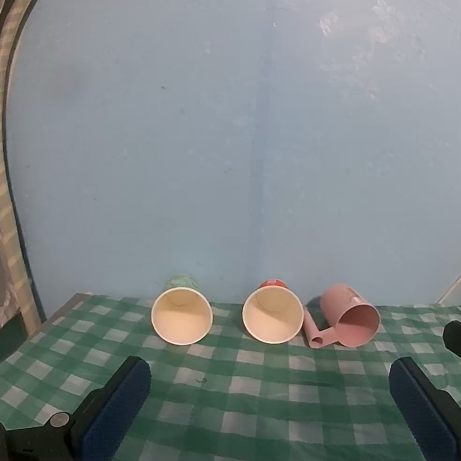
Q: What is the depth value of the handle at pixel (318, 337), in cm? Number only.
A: 41.6
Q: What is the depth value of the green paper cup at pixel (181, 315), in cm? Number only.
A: 42.5
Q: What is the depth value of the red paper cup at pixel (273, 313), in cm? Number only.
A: 44.0
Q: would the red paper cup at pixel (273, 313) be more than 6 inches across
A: No
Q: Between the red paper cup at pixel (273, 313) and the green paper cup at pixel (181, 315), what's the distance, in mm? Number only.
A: 141
